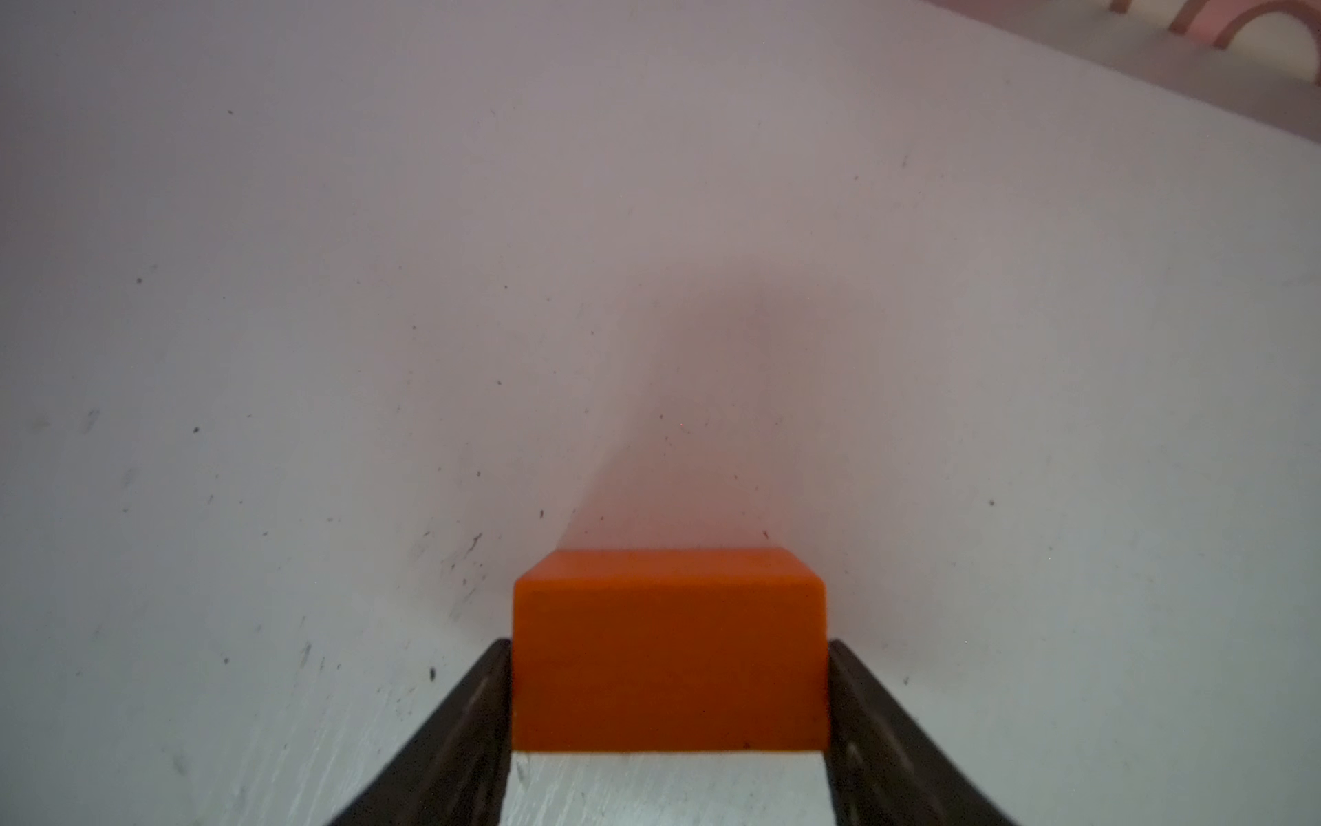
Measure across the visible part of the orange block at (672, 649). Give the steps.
Physical size ~ 5.8 cm
Opposite edges: (512, 651), (827, 649)
Size in the image = sqrt((827 - 512)**2 + (651 - 649)**2) = 315 px
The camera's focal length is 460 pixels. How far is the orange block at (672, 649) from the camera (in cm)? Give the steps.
Depth = focal length * physical size / size in the image = 460 * 5.8 / 315 = 8.5 cm
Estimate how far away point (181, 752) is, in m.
0.114
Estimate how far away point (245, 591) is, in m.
0.117
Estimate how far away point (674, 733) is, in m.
0.084
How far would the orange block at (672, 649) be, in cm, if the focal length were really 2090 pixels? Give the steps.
Depth = focal length * physical size / size in the image = 2090 * 5.8 / 315 = 38.5 cm
